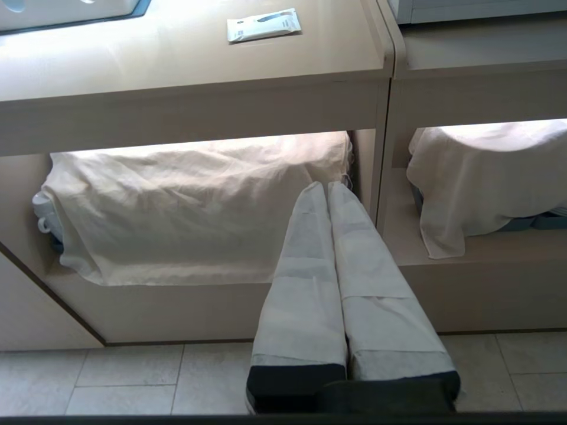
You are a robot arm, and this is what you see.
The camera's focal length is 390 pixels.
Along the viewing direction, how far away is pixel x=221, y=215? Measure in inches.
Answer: Approx. 35.8 in.
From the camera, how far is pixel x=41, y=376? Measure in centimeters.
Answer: Approx. 124.9 cm.
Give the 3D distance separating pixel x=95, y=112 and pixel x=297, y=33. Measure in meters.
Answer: Approx. 0.348 m.
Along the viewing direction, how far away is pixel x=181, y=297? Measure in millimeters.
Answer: Approx. 1024 mm.
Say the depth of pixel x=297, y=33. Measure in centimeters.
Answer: Approx. 64.6 cm.
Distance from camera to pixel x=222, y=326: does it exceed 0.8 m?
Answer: Yes.
